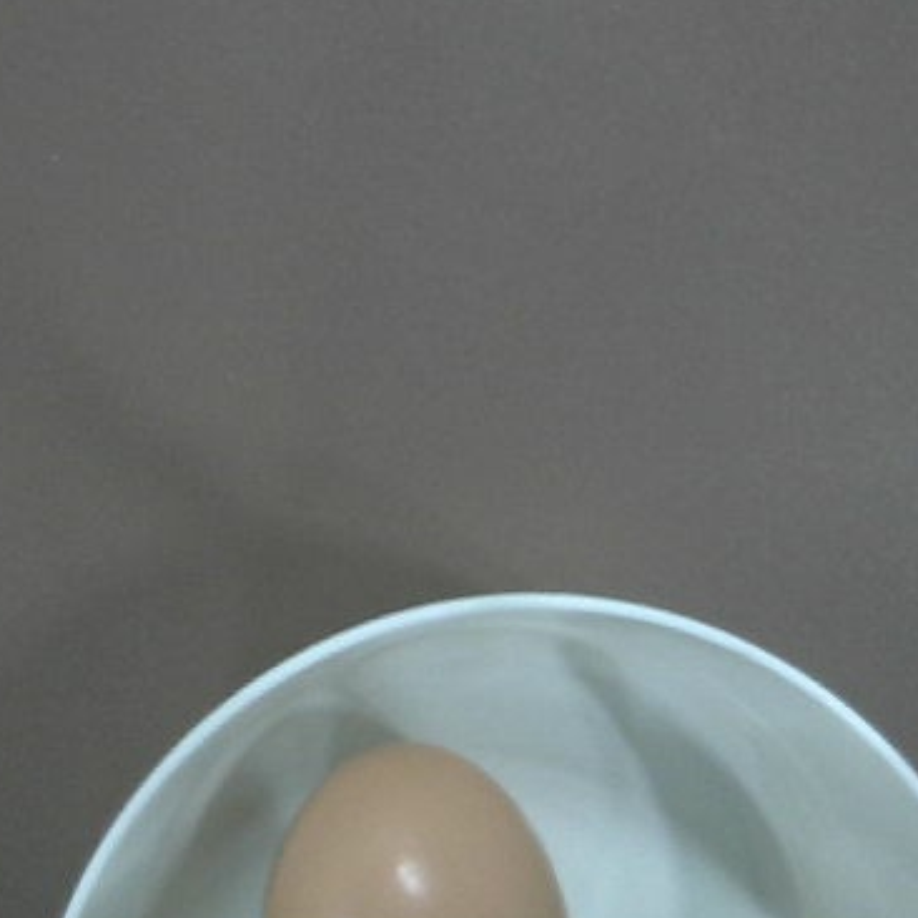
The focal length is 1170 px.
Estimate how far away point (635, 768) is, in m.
0.179
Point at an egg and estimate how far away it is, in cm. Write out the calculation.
Pixel: (412, 881)
Edges: (277, 865), (550, 865)
Size in the image = 550 - 277 = 273 px
True size ≈ 3.7 cm
Distance from the camera = focal length × true size / size in the image = 1170 × 3.7 / 273 = 15.9 cm
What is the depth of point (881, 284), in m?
0.187
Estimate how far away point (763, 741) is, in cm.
16.0
